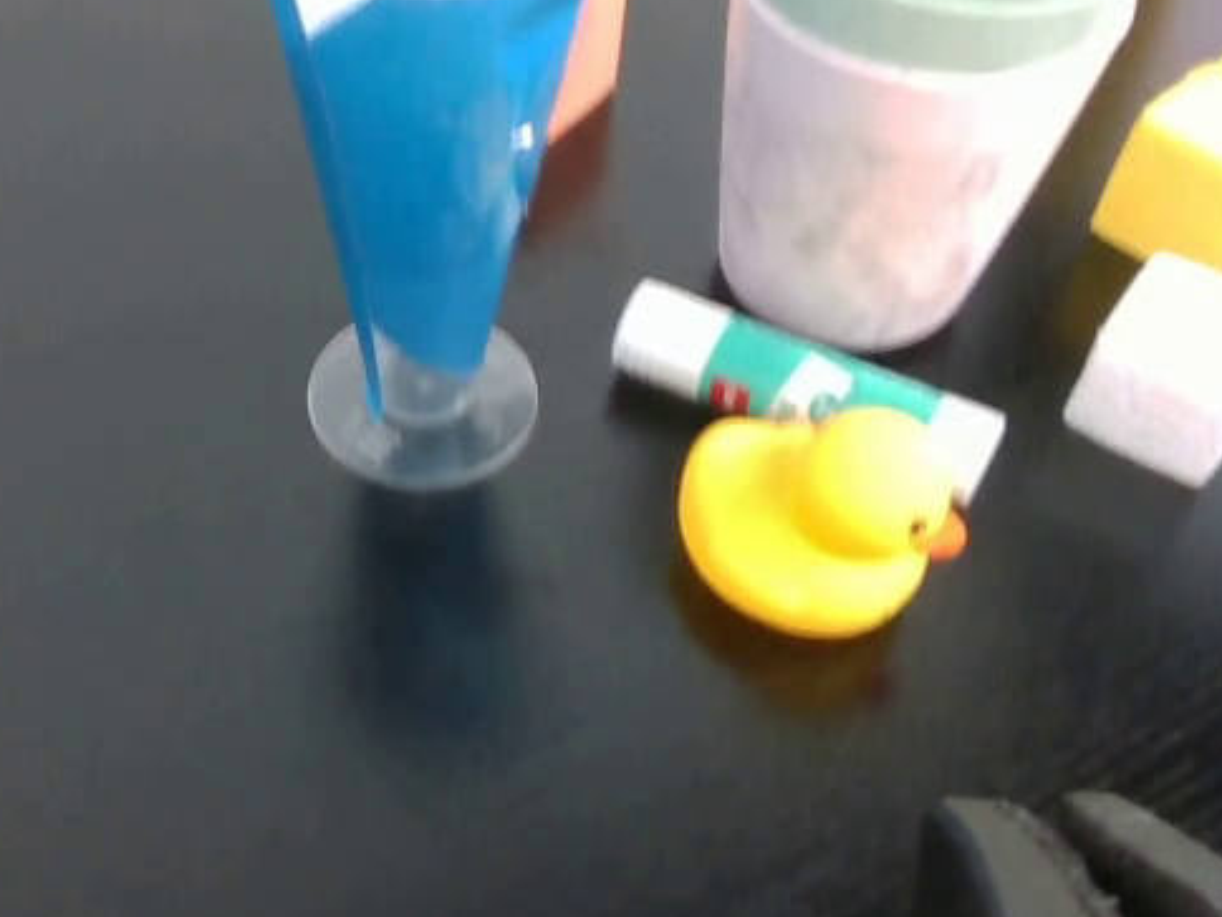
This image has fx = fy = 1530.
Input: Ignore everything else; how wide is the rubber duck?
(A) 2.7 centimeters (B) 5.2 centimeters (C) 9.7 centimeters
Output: (B)
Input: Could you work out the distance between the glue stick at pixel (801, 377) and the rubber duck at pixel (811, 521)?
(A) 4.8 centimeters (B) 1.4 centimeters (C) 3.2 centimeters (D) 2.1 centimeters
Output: (A)
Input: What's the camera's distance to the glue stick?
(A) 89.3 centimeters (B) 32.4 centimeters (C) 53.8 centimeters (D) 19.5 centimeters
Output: (B)
